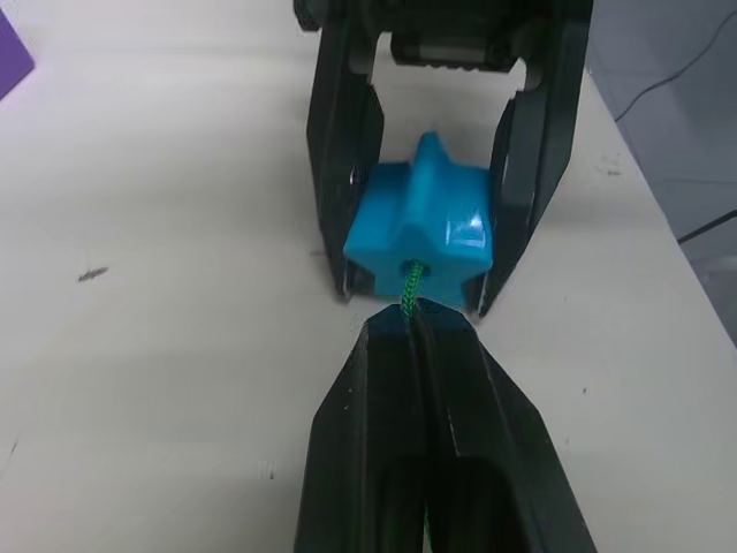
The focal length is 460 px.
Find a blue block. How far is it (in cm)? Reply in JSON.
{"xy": [420, 234], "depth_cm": 9.5}
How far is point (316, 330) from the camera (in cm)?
11.4
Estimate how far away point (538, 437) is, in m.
0.06
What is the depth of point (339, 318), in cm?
11.6
